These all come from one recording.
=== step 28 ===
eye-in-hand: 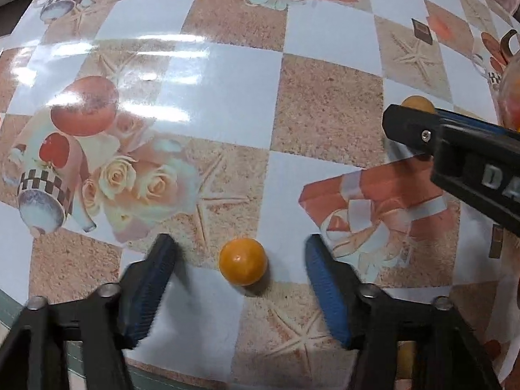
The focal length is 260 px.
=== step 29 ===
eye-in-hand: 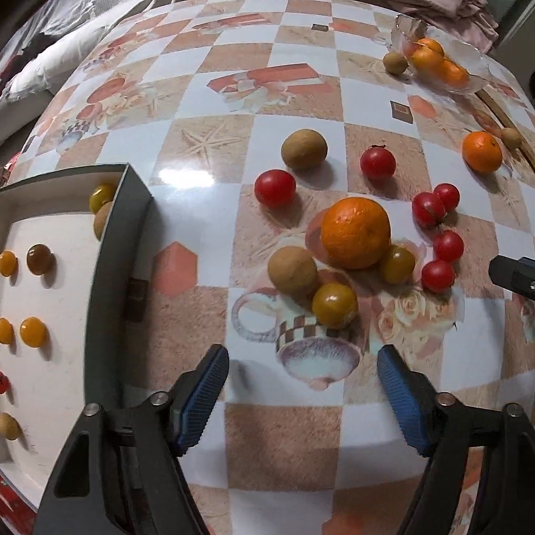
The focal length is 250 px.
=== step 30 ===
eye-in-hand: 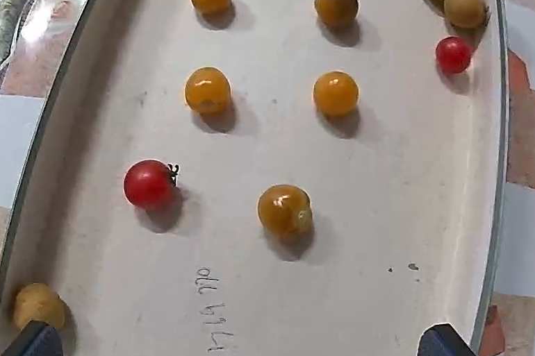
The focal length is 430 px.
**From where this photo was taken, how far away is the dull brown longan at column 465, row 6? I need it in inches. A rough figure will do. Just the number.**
8

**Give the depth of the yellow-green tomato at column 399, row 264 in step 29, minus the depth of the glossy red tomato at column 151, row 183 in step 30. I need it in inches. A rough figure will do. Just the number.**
-2

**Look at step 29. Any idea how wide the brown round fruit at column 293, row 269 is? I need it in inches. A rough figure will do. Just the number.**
1

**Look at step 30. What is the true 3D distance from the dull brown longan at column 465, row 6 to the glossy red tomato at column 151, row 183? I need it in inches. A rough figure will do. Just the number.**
8

